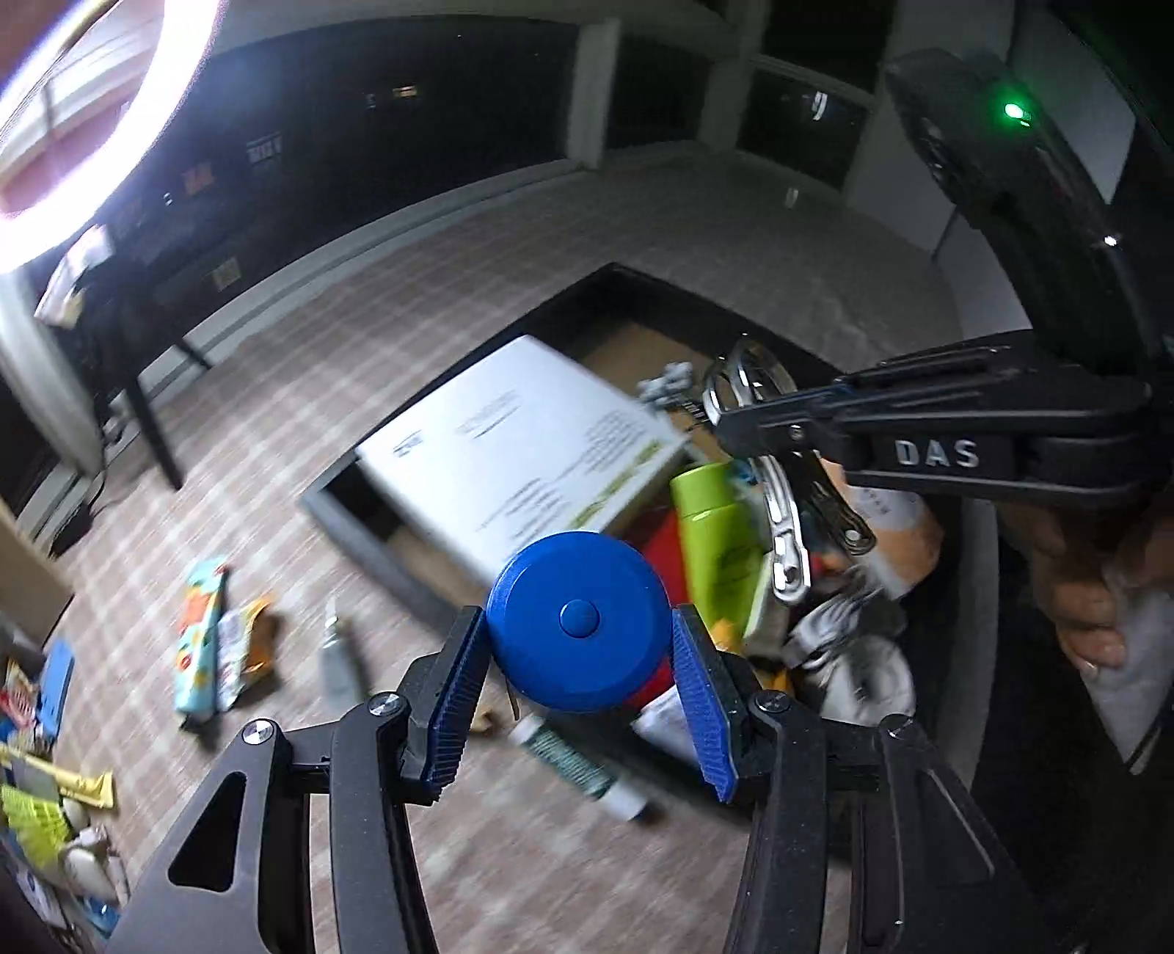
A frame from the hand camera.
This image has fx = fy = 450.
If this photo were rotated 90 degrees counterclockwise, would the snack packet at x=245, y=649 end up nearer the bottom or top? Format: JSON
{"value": "bottom"}

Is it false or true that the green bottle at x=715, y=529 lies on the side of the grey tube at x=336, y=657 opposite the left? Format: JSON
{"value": "true"}

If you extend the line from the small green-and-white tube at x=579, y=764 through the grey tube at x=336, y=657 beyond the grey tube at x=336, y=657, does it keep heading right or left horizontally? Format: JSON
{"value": "left"}

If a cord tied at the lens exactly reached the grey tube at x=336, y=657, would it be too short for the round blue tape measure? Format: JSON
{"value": "no"}

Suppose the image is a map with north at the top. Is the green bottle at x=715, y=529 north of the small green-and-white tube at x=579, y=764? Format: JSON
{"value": "yes"}

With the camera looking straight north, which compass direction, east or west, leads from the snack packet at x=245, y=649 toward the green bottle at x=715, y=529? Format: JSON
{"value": "east"}

